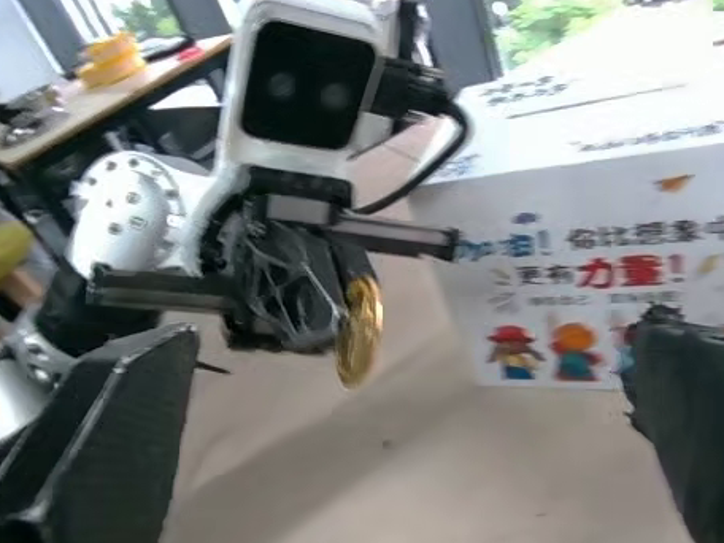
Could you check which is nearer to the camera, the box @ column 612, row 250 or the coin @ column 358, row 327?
the coin

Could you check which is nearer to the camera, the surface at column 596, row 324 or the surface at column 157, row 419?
the surface at column 157, row 419

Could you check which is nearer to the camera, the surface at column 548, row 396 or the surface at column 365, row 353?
the surface at column 365, row 353

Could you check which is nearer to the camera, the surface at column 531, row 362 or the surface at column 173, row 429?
the surface at column 173, row 429

